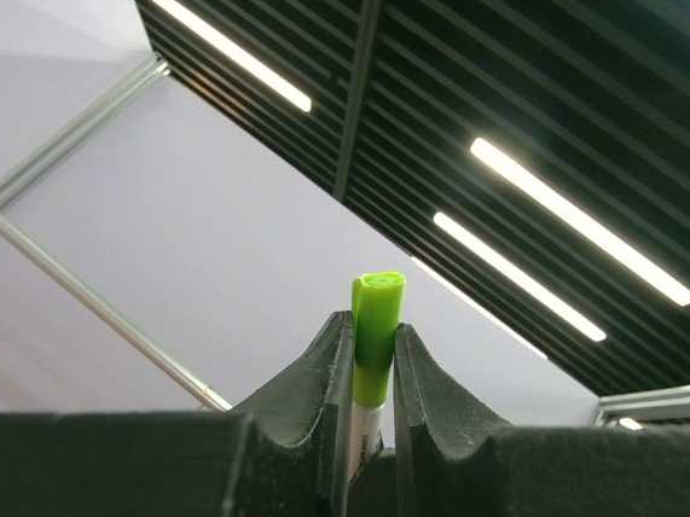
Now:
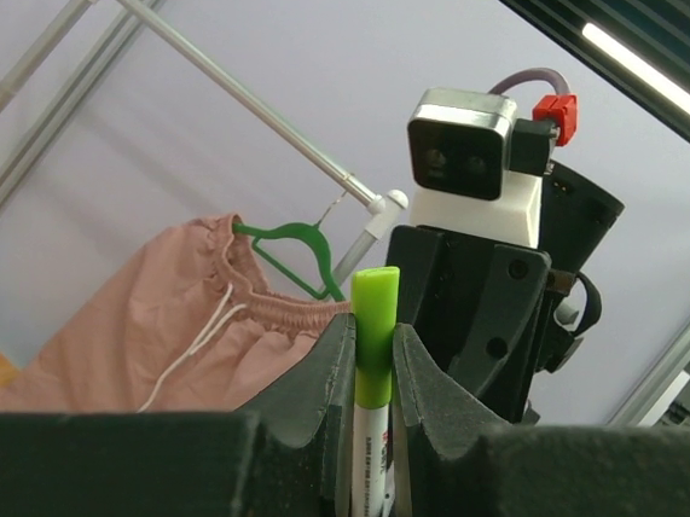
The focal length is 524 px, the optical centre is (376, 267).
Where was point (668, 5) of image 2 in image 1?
[500, 203]
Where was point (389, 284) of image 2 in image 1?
moved
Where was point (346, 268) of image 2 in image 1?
hidden
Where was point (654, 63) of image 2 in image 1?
[495, 247]
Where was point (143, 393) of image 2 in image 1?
out of view
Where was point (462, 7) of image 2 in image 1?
[323, 219]
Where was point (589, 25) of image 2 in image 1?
[439, 214]
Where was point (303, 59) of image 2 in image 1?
[168, 259]
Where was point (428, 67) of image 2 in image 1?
[291, 270]
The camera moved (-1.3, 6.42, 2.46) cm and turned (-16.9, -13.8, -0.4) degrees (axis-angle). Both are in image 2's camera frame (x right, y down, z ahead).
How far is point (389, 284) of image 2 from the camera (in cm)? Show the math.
In image 1: it moved, so can't triangulate
Depth ≈ 13.4 cm
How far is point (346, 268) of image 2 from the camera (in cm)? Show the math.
In image 1: hidden, so can't triangulate
Depth ≈ 64.3 cm
